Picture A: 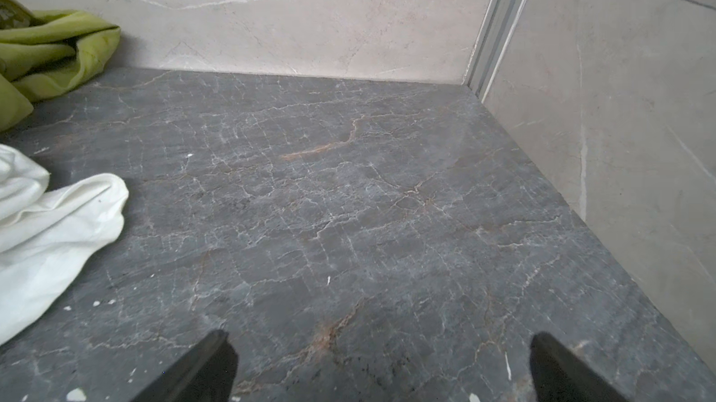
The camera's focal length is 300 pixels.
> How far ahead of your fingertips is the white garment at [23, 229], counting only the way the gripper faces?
Approx. 9.7 cm.
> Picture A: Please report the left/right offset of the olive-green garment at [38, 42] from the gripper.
Left 33.3 cm.
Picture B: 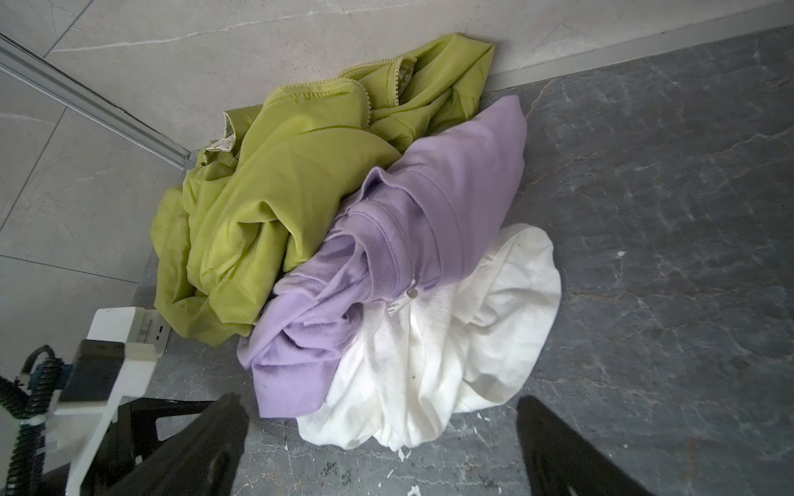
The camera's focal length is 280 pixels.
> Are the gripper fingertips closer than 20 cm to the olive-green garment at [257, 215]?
Yep.
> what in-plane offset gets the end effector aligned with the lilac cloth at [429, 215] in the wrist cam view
Right 3.3 cm, up 2.4 cm.
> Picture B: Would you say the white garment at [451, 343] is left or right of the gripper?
Right.
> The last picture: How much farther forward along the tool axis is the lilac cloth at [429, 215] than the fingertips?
Approx. 10.5 cm.
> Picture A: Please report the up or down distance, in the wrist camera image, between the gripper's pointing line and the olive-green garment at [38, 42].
Up 6.0 cm.
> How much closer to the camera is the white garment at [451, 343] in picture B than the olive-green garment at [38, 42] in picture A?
9.8 cm.
